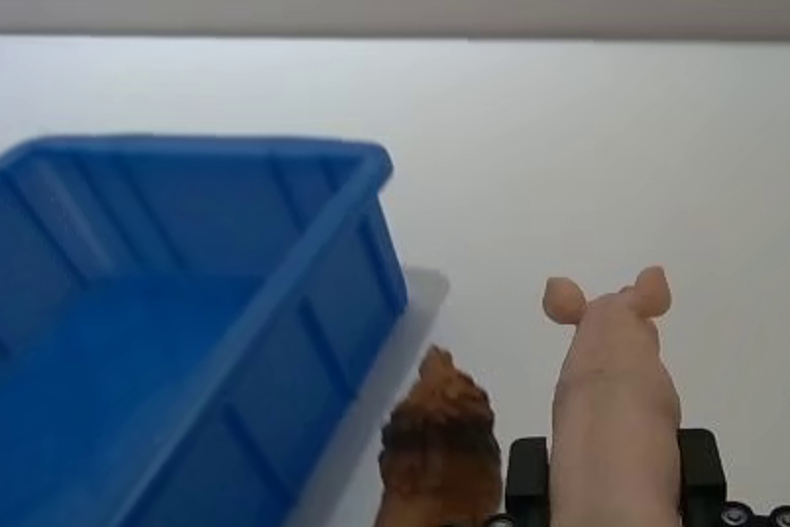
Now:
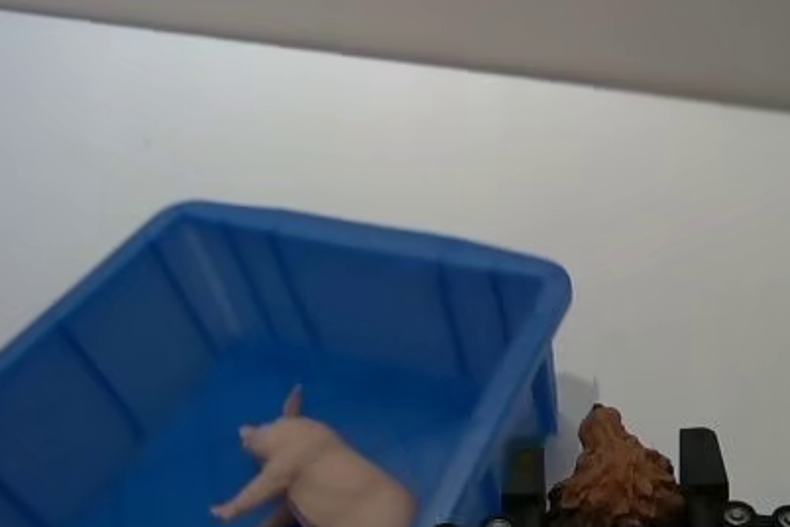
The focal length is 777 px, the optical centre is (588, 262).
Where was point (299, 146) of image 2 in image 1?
[181, 116]
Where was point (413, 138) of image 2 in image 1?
[290, 98]
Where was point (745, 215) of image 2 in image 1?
[596, 127]
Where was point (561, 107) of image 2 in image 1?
[431, 58]
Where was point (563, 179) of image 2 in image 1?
[429, 117]
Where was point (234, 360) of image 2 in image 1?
[104, 292]
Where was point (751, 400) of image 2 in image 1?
[589, 271]
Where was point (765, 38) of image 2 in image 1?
out of view
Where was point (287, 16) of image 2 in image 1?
[172, 7]
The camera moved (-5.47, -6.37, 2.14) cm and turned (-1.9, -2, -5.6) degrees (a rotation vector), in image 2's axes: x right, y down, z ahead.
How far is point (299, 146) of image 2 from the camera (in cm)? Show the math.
Same point in image 1: (181, 116)
Lens distortion: small
With the camera's turn undone = (181, 116) rotated by (1.9, 2, 5.6) degrees = (229, 54)
Parallax in y = 54 - 146 = -92 px
Pixels from centre = 54 - 262 = -208 px
Depth = (focal length * move down - pixels from centre * move ahead) / parallax = (777 * (-6.37) - (-208) * 2.14) / (-92) = (-4949.49 - (-445.12)) / (-92) = -4504.37 / (-92) = 49.0 cm
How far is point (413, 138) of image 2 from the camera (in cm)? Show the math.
Same point in image 1: (290, 98)
Lens distortion: small
With the camera's turn undone = (290, 98) rotated by (1.9, 2, 5.6) degrees = (337, 46)
Parallax in y = 46 - 138 = -92 px
Pixels from centre = 46 - 262 = -216 px
Depth = (focal length * move down - pixels from centre * move ahead) / parallax = (777 * (-6.37) - (-216) * 2.14) / (-92) = (-4949.49 - (-462.24)) / (-92) = -4487.25 / (-92) = 48.8 cm
